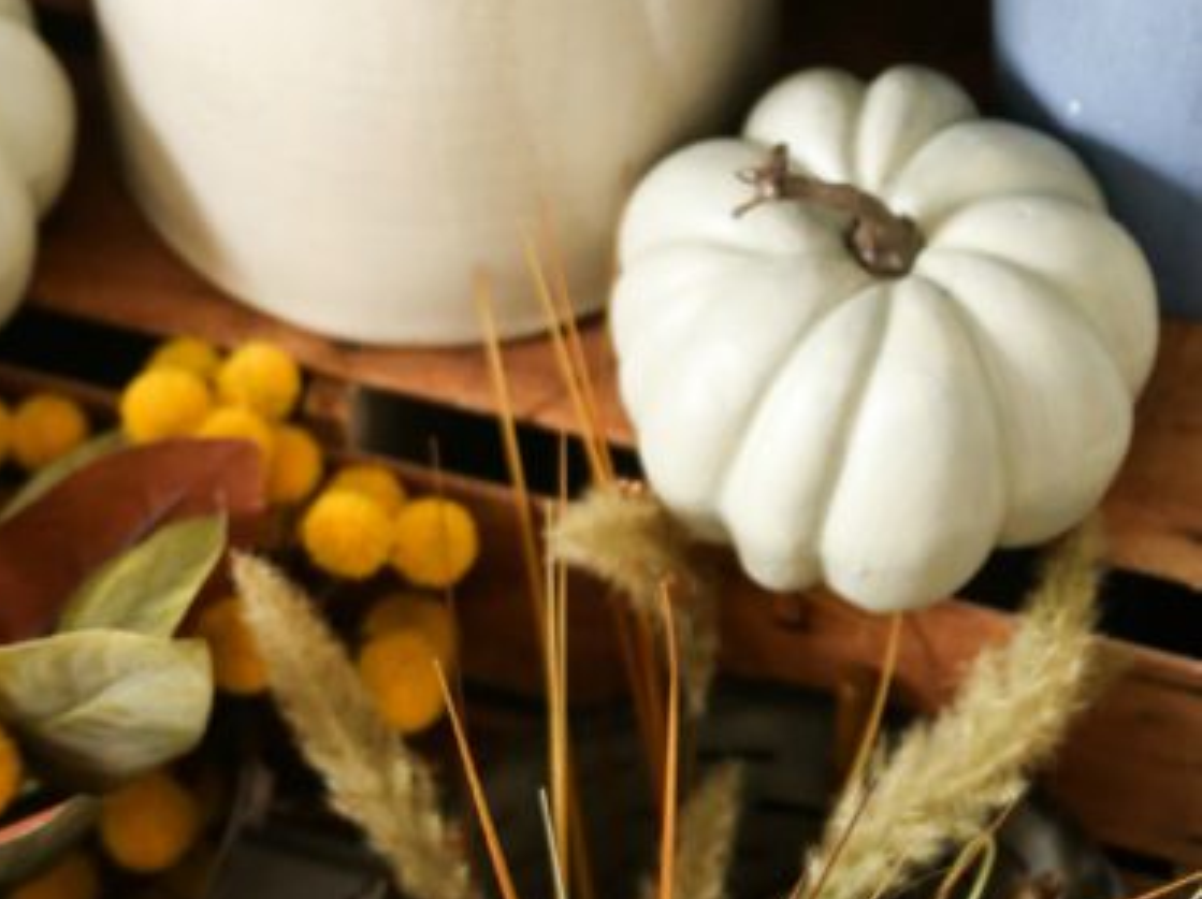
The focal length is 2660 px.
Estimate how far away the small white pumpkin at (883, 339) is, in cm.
83.4
